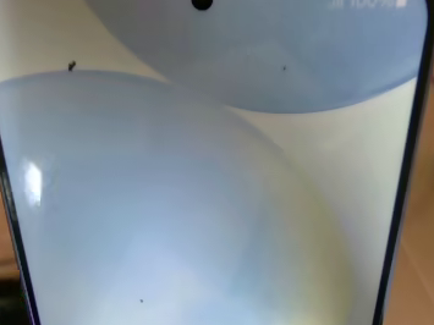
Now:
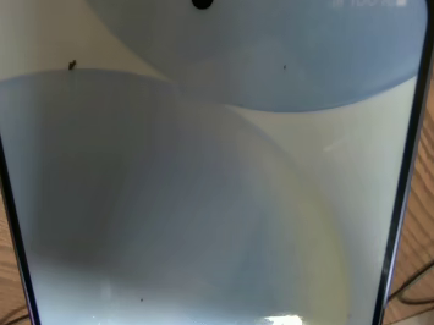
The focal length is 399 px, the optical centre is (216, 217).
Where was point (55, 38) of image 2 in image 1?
moved
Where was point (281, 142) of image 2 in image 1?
moved
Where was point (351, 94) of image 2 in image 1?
moved
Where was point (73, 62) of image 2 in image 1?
moved
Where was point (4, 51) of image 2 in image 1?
moved
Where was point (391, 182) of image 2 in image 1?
moved
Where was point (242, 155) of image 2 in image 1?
moved
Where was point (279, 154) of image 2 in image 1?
moved
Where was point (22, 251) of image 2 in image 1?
on the gripper
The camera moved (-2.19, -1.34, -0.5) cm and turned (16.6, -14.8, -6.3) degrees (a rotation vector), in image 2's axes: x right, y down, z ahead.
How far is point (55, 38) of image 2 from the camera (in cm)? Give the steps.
Same point in image 1: it moved, so can't triangulate
Depth by eye ≈ 6.0 cm
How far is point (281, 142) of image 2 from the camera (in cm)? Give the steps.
Same point in image 1: it moved, so can't triangulate
Depth by eye ≈ 6.7 cm
